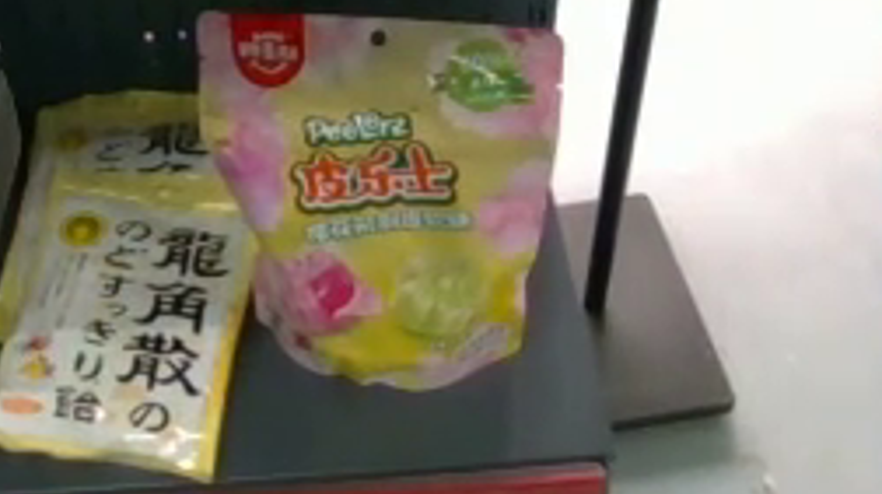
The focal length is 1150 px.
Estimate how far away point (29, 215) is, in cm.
69.9
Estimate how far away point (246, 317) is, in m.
0.662
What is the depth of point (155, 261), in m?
0.668
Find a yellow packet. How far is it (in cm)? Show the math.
Location: (379, 117)
Opposite edges: (237, 193), (544, 211)
Apparent size = √((544 - 237)² + (211 - 193)²) = 308 px
Physical size ≈ 15.2 cm
Distance from the camera = focal length × physical size / apparent size = 1150 × 15.2 / 308 = 56.8 cm
